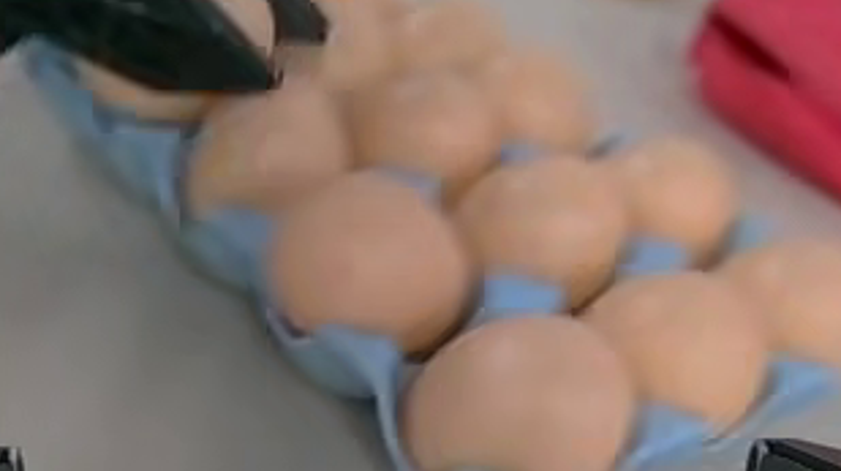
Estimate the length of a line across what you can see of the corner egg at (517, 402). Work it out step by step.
Actual size ≈ 4.5 cm
Edges: (414, 379), (629, 428)
Apparent size = sqrt((629 - 414)^2 + (428 - 379)^2) = 221 px
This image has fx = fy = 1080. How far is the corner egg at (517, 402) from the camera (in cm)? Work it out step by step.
Depth = focal length * actual size / apparent size = 1080 * 4.5 / 221 = 22.0 cm
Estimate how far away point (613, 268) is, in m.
0.263
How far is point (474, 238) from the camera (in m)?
0.262
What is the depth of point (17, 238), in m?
0.292
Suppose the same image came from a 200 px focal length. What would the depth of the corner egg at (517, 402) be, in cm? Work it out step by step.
Depth = focal length * actual size / apparent size = 200 * 4.5 / 221 = 4.1 cm
